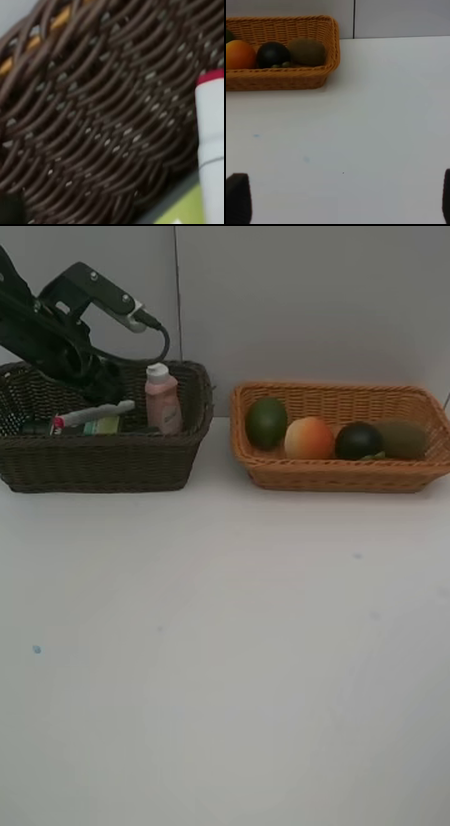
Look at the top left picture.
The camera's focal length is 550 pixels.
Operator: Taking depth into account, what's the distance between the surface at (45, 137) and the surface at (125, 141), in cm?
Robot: 3.3 centimetres
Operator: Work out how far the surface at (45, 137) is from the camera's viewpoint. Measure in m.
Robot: 0.183 metres
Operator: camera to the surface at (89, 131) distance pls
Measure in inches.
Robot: 7.6 inches
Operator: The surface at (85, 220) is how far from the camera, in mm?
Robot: 218 millimetres
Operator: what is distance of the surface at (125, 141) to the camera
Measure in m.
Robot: 0.202 metres
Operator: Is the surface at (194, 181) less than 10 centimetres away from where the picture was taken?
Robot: No
